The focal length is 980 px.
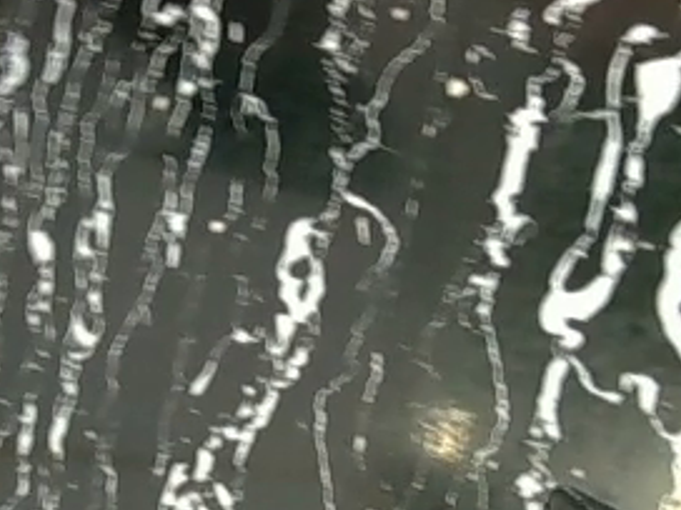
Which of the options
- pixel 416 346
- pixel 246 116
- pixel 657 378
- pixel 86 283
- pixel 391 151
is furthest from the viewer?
pixel 86 283

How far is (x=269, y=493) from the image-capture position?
40.3 centimetres

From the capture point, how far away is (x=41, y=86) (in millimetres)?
606

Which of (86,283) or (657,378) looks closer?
(657,378)

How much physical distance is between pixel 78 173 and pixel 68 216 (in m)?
0.025

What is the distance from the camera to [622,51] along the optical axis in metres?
0.340

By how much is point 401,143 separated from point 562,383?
121mm

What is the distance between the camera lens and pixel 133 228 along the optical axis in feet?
1.666

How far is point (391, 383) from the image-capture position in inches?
14.67

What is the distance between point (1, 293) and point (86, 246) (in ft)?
0.301

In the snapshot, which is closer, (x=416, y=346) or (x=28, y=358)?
(x=416, y=346)

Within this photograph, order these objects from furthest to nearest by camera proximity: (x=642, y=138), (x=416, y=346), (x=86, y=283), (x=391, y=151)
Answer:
(x=86, y=283) > (x=391, y=151) > (x=416, y=346) > (x=642, y=138)

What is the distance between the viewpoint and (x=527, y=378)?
335 millimetres

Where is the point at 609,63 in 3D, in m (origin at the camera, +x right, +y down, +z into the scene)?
(0.088, -0.062, 0.342)

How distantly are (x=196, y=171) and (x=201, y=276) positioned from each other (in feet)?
0.176

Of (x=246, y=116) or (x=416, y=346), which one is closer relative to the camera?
(x=416, y=346)

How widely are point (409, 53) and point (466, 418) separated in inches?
5.89

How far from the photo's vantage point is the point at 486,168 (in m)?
0.365

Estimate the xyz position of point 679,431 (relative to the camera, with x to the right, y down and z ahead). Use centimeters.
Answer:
(10.1, 5.3, 29.6)

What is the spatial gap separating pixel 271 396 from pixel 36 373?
19.4cm

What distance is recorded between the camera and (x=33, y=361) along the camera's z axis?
54.9 centimetres

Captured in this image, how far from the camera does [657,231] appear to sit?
31.7cm

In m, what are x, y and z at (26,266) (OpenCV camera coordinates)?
(-0.188, 0.007, 0.576)
